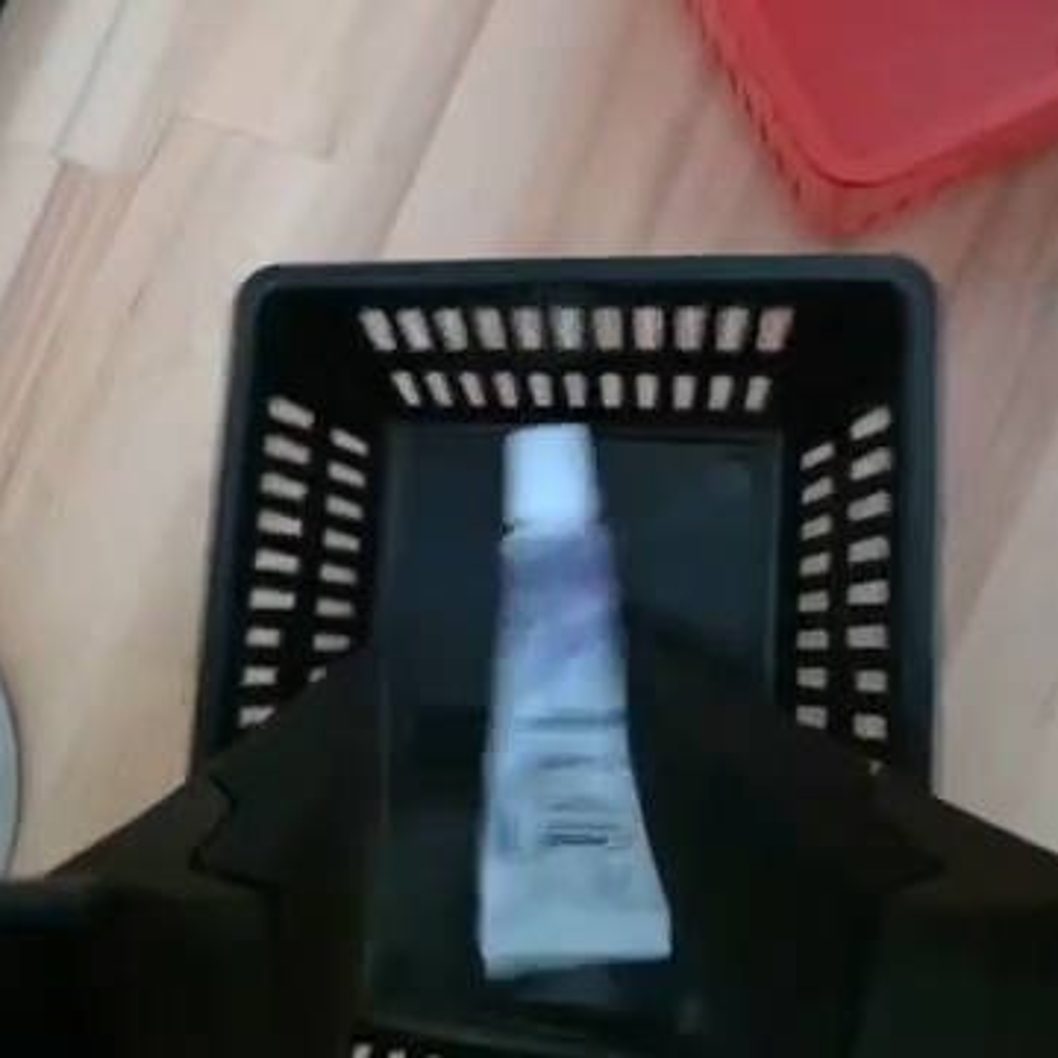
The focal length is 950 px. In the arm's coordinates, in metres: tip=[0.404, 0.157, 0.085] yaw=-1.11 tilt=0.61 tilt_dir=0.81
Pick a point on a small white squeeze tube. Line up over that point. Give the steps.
Small white squeeze tube: pixel (553, 706)
Going straight down, the gripper lands at: (575, 722)
Gap right in the picture ≈ -0.003 m
Gap up in the picture ≈ 0.003 m
Picture right, in the arm's axes = (cos(yaw), sin(yaw)) = (cos(-1.11), sin(-1.11)) = (0.445, -0.896)
Picture up, in the arm's axes = (-sin(yaw), cos(yaw)) = (0.896, 0.445)
Move = gap right × picture right + gap up × picture up = -0.003 × (0.445, -0.896) + 0.003 × (0.896, 0.445) = (0.001, 0.004) m
Target = tip + move = (0.404, 0.157) + (0.001, 0.004) = (0.405, 0.161) m
Distance to move = √(0.001² + 0.004²) = 0.004 m
Lined up before moving (within 0.02 m)? 0.004 < 0.02, so yes
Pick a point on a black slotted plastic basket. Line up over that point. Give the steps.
Black slotted plastic basket: pixel (574, 324)
Going straight down, the gripper lands at: (575, 722)
Gap right in the picture ≈ 0.005 m
Gap up in the picture ≈ 0.070 m
Picture right, in the arm's axes = (cos(yaw), sin(yaw)) = (cos(-1.11), sin(-1.11)) = (0.445, -0.896)
Picture up, in the arm's axes = (-sin(yaw), cos(yaw)) = (0.896, 0.445)
Move = gap right × picture right + gap up × picture up = 0.005 × (0.445, -0.896) + 0.070 × (0.896, 0.445) = (0.065, 0.027) m
Target = tip + move = (0.404, 0.157) + (0.065, 0.027) = (0.469, 0.184) m
Distance to move = √(0.065² + 0.027²) = 0.070 m
Lined up before moving (within 0.02 m)? 0.070 ≥ 0.02, so no
